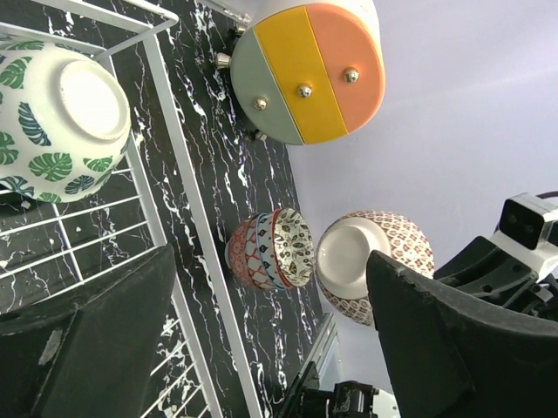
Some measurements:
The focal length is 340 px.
**Question:** If the two vertical halves of the frame changed places, would the part of the rack at <57, 219> be found to the left of the centre line?
**Answer:** no

**Question:** Would the right arm have the shorter reach to the rack at <57, 219>, if arms stood at the photo's left and right edges?
**Answer:** no

